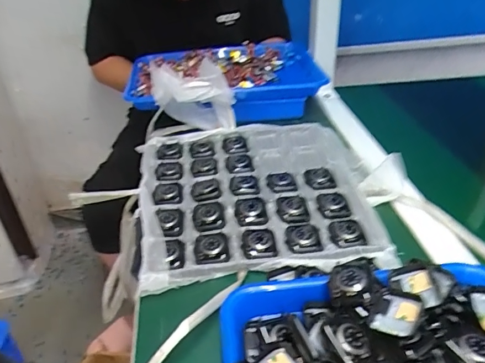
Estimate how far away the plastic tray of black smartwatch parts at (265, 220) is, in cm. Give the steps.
Edges: (139, 272), (388, 236)
True span ≈ 33.0 cm
Span in the image = √((388 - 139)² + (272 - 236)²) = 252 px
Focal length ≈ 420 px
Distance from the camera = focal length × true span / span in the image = 420 × 33.0 / 252 = 55.0 cm
